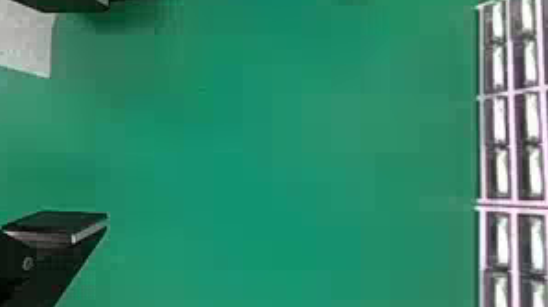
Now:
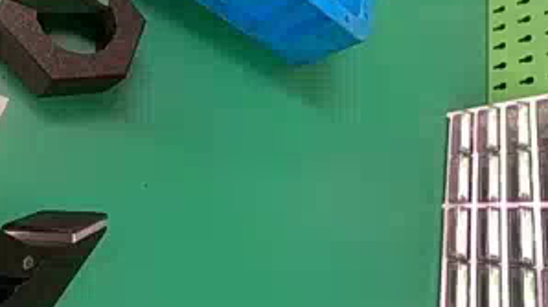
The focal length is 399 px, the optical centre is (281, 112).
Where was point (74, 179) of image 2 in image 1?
[134, 86]
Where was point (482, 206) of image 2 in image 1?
[520, 92]
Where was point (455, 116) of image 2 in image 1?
[485, 7]
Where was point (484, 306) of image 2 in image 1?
[526, 184]
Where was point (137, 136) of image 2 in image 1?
[185, 41]
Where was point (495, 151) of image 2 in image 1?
[531, 36]
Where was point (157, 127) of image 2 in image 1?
[202, 31]
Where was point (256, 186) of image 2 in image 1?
[303, 85]
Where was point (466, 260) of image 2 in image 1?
[505, 145]
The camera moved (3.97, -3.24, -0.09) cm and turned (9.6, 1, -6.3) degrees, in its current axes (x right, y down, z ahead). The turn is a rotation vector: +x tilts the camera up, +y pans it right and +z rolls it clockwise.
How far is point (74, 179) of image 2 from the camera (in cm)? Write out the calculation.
In image 1: (134, 86)
Lens distortion: small
With the camera's turn undone = (134, 86) rotated by (-9.6, -1, 6.3) degrees = (126, 136)
Shift in x = 126 − 74 = 52 px
Pixels from centre = 126 − 281 = -155 px
Depth = (focal length × move right − pixels from centre × move ahead) / shift = (399 × 3.97 − (-155) × (-0.09)) / 52 = (1584.03 − 13.95) / 52 = 1570.08 / 52 = 30.2 cm
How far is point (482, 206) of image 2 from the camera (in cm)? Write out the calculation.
In image 1: (520, 92)
Lens distortion: small
With the camera's turn undone = (520, 92) rotated by (-9.6, -1, 6.3) degrees = (510, 185)
Shift in x = 510 − 482 = 28 px
Pixels from centre = 510 − 281 = 229 px
Depth = (focal length × move right − pixels from centre × move ahead) / shift = (399 × 3.97 − 229 × (-0.09)) / 28 = (1584.03 − (-20.61)) / 28 = 1604.64 / 28 = 57.3 cm
